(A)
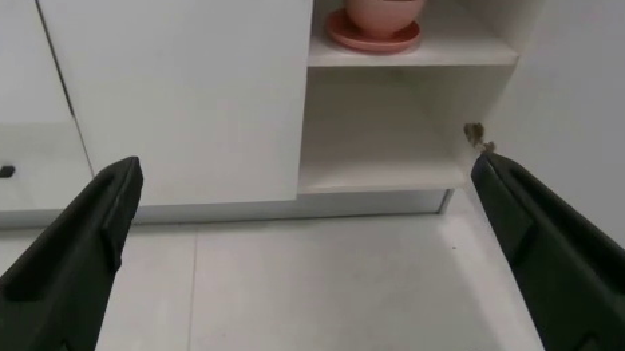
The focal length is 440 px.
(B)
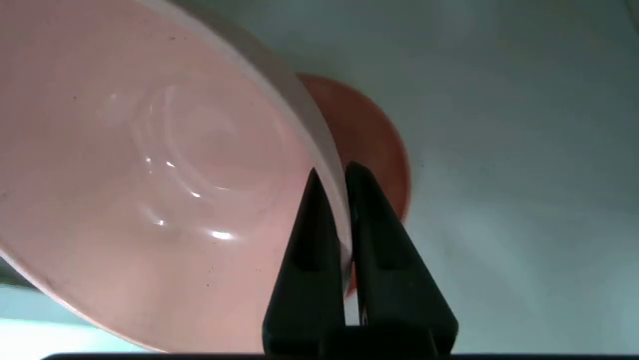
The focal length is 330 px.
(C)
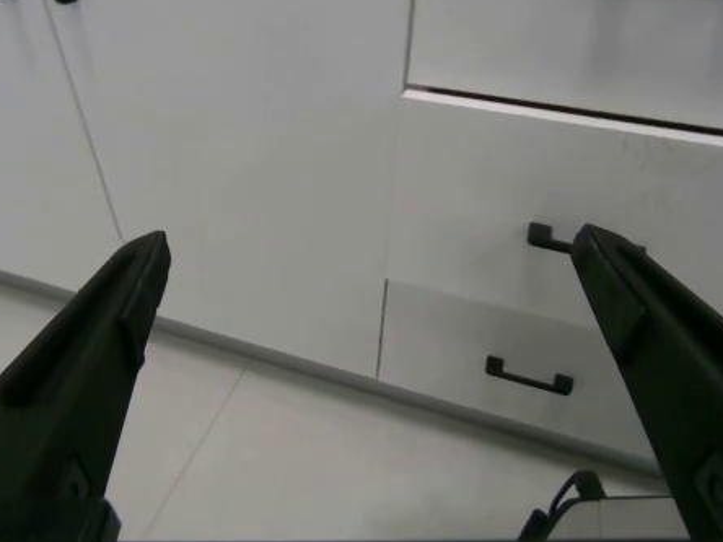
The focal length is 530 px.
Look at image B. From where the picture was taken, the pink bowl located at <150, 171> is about 0.156 m away.
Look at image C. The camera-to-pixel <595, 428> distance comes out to 0.670 m.
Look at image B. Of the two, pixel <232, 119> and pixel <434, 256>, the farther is pixel <434, 256>.
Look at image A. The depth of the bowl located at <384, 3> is 0.746 m.
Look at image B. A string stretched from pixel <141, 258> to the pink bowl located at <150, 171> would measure 0.042 m.
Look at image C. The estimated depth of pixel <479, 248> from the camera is 0.540 m.
